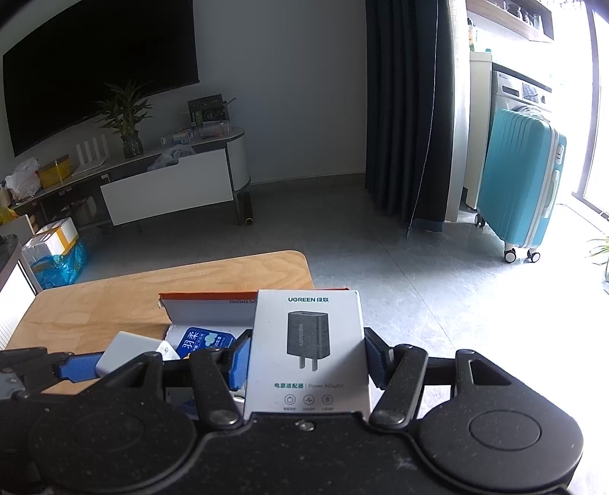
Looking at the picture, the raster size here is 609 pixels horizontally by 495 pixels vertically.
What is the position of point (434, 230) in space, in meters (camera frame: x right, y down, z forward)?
(0.575, -0.164, 1.180)

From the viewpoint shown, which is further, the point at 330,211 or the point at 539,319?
the point at 330,211

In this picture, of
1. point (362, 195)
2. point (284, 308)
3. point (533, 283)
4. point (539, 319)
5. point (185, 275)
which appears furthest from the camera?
point (362, 195)

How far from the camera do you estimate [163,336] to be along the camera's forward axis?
0.320 meters

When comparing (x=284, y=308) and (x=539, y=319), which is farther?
(x=539, y=319)

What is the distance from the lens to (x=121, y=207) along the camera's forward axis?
3.445ft

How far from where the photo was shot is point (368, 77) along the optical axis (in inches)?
47.07

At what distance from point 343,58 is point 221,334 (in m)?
1.508

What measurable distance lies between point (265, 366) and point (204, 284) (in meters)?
0.320

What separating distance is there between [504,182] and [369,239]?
0.679 metres

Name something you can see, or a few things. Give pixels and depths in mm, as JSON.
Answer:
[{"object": "white UGREEN adapter carton", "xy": [308, 350], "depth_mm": 118}]

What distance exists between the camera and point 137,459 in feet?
0.123

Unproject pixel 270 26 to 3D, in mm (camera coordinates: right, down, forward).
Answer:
(-180, -1224, 1046)

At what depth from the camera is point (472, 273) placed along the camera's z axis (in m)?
0.974

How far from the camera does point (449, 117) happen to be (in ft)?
2.921

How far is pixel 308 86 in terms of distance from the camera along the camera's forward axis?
1.277m

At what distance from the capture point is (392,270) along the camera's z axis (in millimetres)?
1016

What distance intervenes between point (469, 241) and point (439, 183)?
326 millimetres
